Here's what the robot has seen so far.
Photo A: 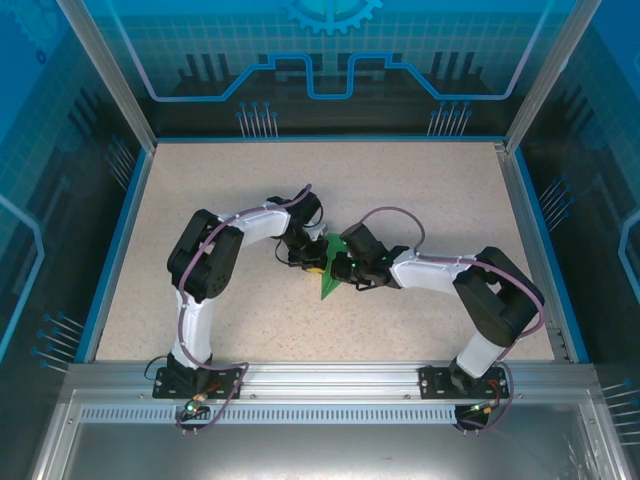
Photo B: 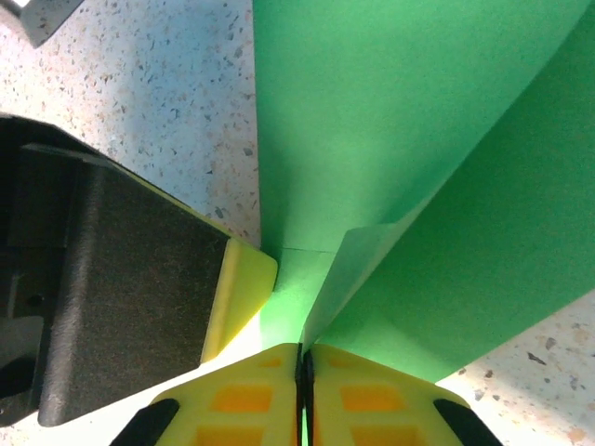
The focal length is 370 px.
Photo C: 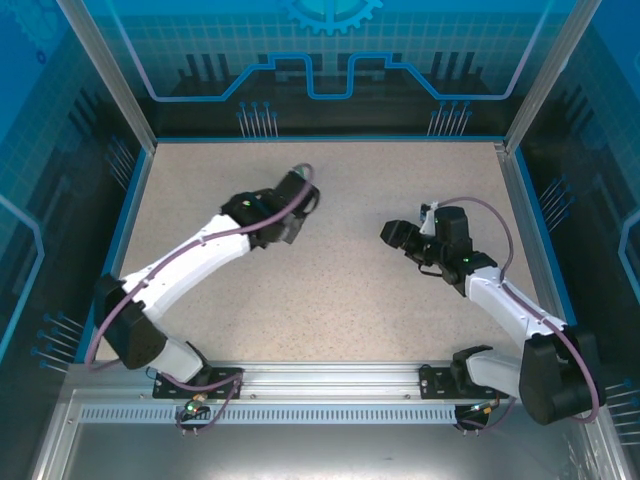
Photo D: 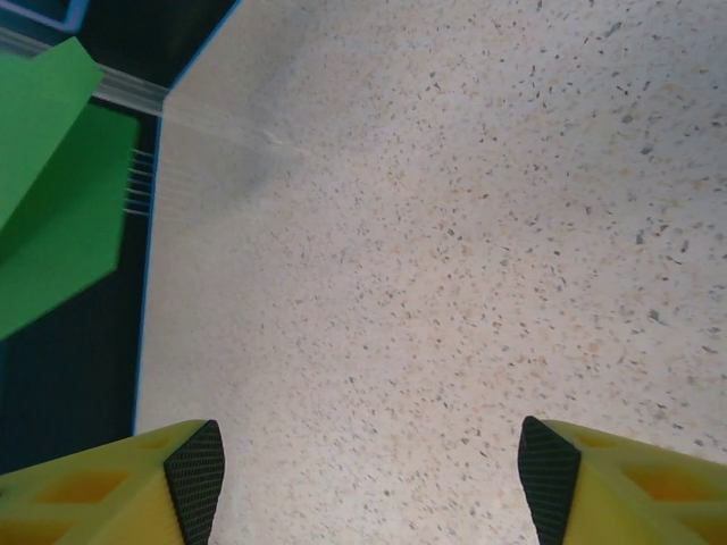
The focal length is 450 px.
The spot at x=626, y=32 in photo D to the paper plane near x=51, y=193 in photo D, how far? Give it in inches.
Around 12 inches
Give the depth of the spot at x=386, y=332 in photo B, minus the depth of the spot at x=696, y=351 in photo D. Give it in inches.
-2 inches
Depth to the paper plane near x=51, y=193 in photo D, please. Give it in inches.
Around 10 inches
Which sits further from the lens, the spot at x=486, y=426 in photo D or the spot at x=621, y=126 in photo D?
The spot at x=486, y=426 in photo D
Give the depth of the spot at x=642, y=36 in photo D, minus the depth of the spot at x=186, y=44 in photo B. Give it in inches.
2 inches
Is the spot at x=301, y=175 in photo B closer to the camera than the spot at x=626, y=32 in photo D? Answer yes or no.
Yes
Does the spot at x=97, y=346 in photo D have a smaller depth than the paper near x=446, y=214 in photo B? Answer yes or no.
No
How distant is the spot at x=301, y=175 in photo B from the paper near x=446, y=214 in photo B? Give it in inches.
Around 2 inches
